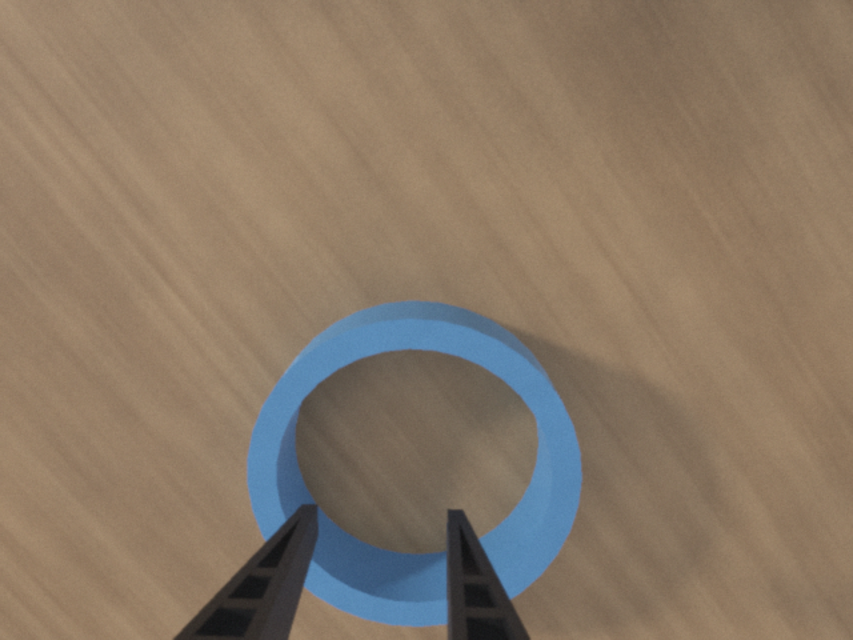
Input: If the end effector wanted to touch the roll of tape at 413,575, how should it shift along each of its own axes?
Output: Right 5 mm, then down 47 mm, then forward 49 mm.
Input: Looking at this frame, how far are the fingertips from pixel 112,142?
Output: 130 mm.
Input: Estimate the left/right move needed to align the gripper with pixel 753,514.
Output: Right 112 mm.
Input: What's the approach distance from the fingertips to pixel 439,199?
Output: 60 mm.
